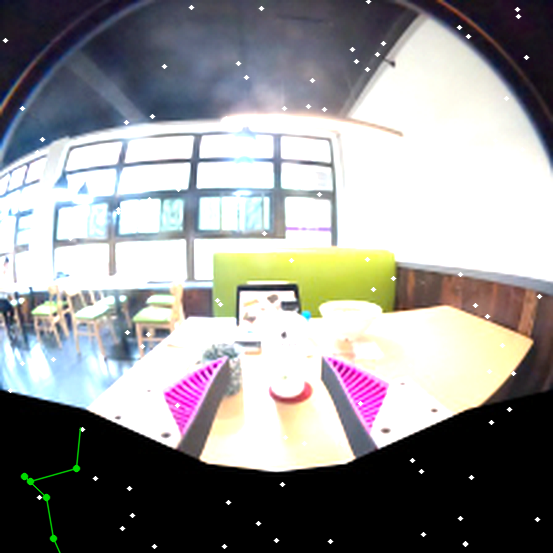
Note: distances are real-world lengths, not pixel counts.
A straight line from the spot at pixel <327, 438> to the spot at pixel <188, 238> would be 3.3 m long.
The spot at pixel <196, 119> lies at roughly 2.6 m from the camera.
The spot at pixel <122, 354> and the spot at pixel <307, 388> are 2.5 m apart.
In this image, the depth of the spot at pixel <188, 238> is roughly 3.1 m.
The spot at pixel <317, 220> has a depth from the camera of 3.5 m.
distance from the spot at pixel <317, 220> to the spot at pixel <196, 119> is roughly 2.7 m
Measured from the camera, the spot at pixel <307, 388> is 0.4 m away.
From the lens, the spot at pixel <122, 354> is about 1.9 m away.
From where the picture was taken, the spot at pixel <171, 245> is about 3.0 m away.
